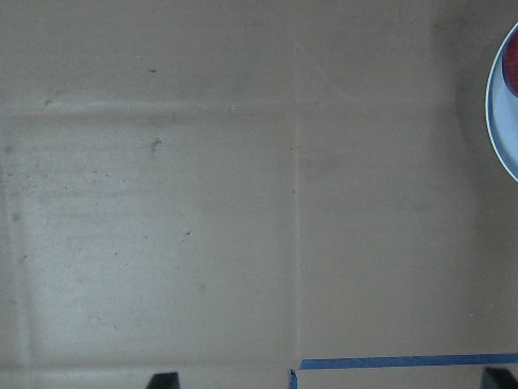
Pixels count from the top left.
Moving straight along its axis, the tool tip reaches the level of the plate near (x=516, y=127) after 0.274 m.
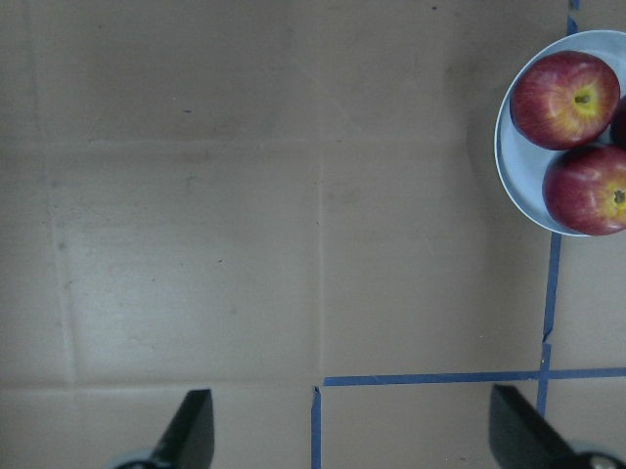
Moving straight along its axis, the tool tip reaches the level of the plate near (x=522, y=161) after 0.274 m.
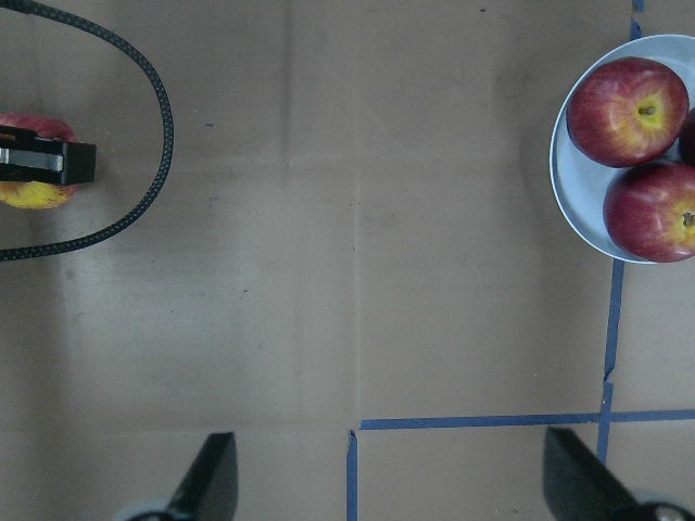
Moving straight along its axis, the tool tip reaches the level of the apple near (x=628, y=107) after 0.205 m.
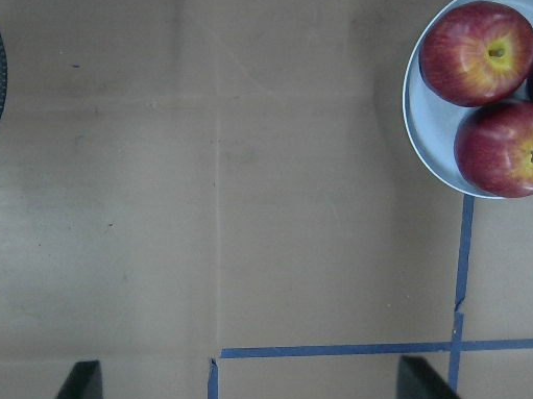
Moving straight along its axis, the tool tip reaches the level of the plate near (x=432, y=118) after 0.274 m.
